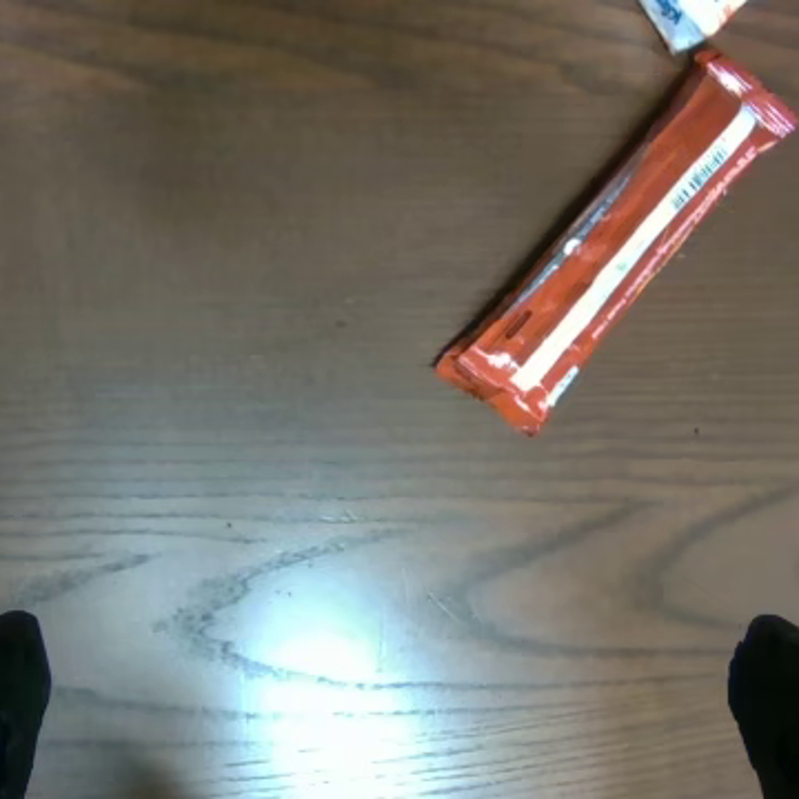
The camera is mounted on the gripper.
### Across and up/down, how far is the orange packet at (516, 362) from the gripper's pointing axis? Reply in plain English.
Move 5.4 cm to the right and 4.4 cm down.

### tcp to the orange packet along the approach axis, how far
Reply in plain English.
It's 20.2 cm.

